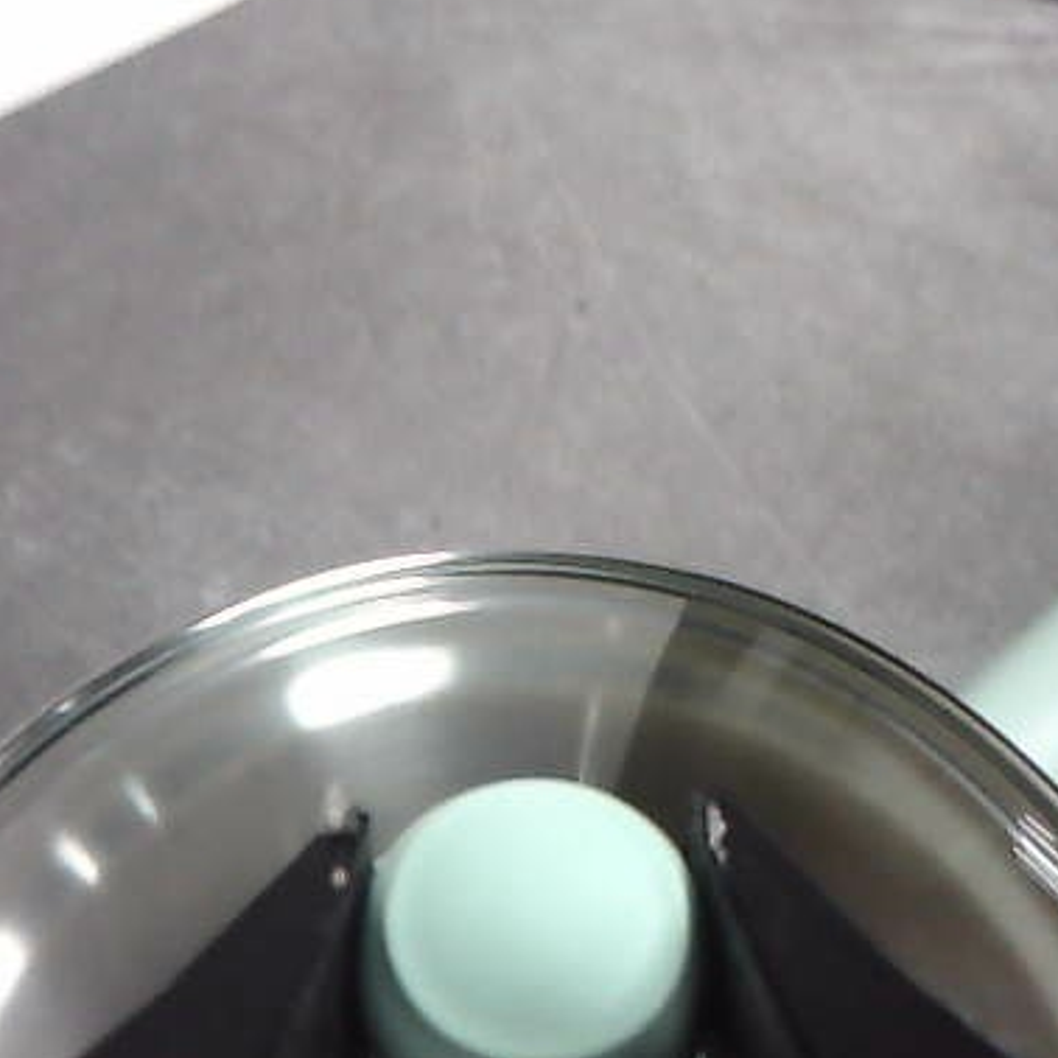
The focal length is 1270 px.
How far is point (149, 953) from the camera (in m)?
0.163
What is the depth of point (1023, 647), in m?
0.229
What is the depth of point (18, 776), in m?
0.162
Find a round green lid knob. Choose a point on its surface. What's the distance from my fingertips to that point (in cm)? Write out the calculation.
Where the fingertips would meet: pixel (543, 844), depth ≈ 12.3 cm
Round green lid knob: pixel (527, 941), depth ≈ 9.7 cm
Ahead = object depth − fingertip depth = 9.7 − 12.3 = -2.6 cm
Right of the fingertips ≈ -0.1 cm
Down from the fingertips ≈ 0.1 cm
Distance = √(ahead² + right² + down²) = √((-2.6)² + (-0.1)² + 0.1²) = 2.6 cm
